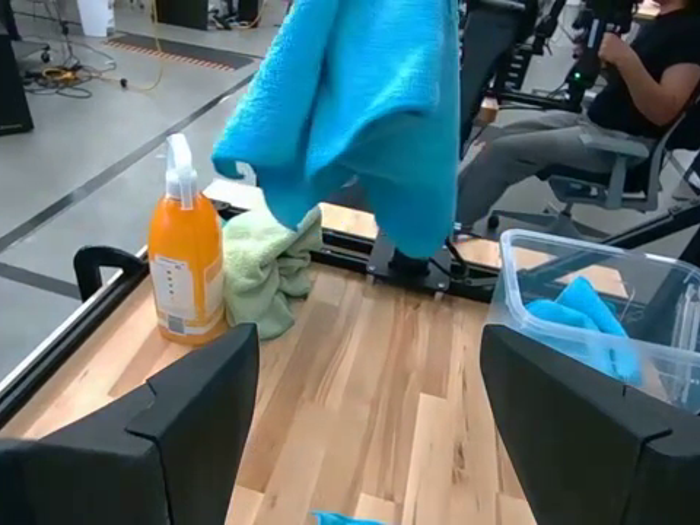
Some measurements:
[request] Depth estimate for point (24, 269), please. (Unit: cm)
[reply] Roughly 192.9 cm.
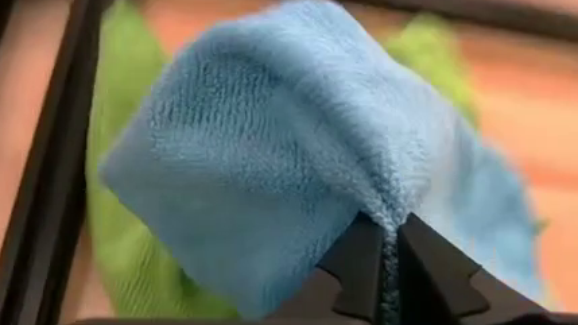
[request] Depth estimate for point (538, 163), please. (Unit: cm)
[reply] Roughly 23.7 cm.
